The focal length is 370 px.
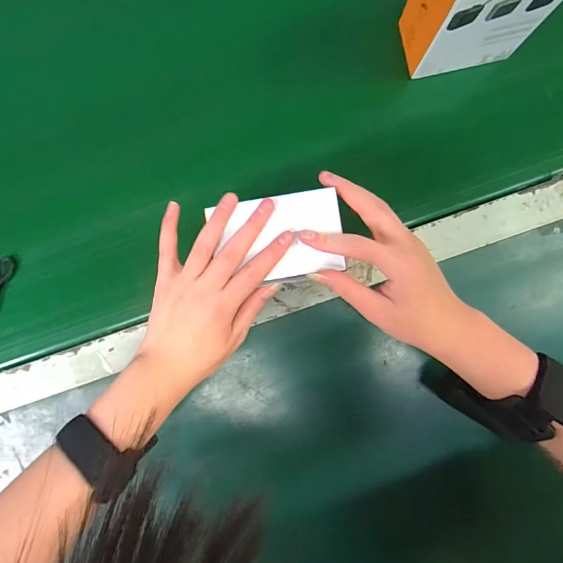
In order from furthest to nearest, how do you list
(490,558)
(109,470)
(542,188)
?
(490,558) → (542,188) → (109,470)

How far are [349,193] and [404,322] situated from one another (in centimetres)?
10.2

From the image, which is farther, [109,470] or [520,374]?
[520,374]

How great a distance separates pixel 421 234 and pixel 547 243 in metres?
0.119

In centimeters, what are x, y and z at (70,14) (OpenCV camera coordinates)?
(-22.6, -28.6, 37.6)

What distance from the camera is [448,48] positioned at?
1.072ft

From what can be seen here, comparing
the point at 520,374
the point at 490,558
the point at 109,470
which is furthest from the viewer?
the point at 490,558

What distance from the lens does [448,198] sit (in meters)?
0.369

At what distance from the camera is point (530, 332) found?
1.205ft

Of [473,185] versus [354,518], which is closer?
[473,185]

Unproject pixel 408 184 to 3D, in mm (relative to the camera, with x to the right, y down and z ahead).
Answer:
(123, -98, 367)

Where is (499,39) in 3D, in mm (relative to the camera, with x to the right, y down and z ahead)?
(195, -219, 331)

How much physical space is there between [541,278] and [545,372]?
137 millimetres

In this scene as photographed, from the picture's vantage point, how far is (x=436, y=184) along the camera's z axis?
1.208 feet

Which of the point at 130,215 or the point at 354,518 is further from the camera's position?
the point at 354,518

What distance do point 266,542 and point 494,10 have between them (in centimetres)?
55.4

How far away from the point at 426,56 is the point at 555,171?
0.171 metres

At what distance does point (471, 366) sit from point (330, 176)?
0.560 feet

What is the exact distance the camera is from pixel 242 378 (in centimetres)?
37.6

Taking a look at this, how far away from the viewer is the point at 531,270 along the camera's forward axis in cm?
36.8

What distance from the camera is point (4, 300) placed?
387 mm

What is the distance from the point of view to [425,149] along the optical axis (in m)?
0.372

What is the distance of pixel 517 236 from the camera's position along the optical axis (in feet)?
1.207
